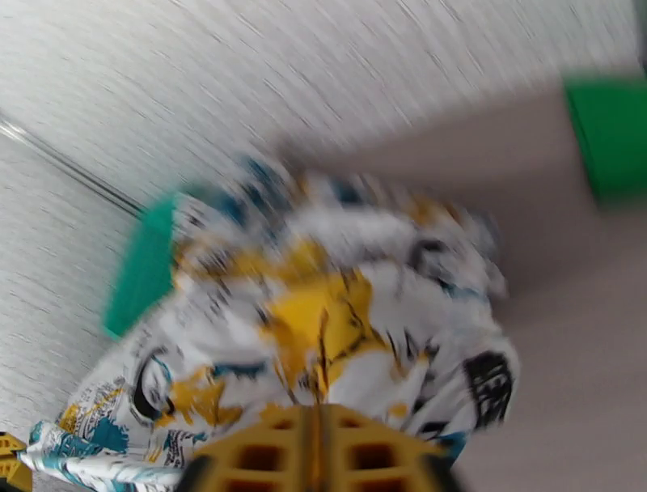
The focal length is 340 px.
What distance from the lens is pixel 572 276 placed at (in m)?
0.260

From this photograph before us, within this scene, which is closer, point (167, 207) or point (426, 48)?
point (426, 48)

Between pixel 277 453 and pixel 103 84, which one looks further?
pixel 103 84

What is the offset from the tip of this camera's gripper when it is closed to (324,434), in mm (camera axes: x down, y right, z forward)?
(-5, -2, -19)

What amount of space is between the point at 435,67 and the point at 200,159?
487mm

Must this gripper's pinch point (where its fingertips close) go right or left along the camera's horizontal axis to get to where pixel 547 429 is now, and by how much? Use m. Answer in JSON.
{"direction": "right", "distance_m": 0.199}

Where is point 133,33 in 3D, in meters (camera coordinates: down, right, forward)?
(-0.336, -0.297, 0.380)

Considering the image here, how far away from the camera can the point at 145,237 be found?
2.606 ft

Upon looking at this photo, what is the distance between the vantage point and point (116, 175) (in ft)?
2.375

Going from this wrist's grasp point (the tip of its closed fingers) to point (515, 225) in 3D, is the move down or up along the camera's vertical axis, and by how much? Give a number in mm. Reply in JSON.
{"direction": "up", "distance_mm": 73}

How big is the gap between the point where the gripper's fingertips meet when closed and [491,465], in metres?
0.256

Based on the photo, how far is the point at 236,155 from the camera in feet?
2.096

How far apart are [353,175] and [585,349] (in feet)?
1.347

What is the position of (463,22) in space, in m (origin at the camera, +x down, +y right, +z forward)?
(-0.296, 0.186, 0.338)

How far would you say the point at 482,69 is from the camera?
0.396 metres

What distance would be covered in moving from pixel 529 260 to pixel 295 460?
1.062 feet

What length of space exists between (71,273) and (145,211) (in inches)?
10.39

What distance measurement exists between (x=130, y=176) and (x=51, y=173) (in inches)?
9.65

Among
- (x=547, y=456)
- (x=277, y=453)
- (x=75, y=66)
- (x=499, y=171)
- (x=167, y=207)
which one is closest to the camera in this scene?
(x=277, y=453)

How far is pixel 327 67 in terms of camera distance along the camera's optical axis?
446 millimetres

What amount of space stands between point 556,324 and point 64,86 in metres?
0.870

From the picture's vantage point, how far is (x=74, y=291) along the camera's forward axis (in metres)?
0.657

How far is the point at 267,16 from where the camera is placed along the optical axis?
374 mm

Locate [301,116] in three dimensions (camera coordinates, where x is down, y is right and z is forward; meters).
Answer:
(-0.217, -0.036, 0.537)

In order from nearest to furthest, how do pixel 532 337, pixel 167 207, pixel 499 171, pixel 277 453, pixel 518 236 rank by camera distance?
pixel 277 453 < pixel 532 337 < pixel 518 236 < pixel 499 171 < pixel 167 207

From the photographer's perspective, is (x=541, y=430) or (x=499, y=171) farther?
(x=499, y=171)

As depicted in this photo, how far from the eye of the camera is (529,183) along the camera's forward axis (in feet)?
1.088
